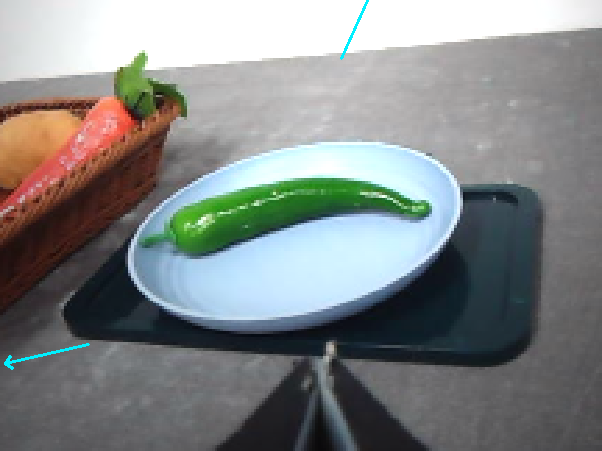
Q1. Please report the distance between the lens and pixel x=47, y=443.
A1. 0.310 m

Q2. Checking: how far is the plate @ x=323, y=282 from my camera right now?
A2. 0.370 m

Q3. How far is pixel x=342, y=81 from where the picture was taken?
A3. 0.686 m

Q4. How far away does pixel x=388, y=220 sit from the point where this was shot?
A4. 0.412 m

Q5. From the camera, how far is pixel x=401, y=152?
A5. 0.435 m

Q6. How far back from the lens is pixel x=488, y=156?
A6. 0.475 m

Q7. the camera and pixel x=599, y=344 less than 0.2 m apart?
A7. no

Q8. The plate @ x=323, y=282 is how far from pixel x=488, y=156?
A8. 0.183 m

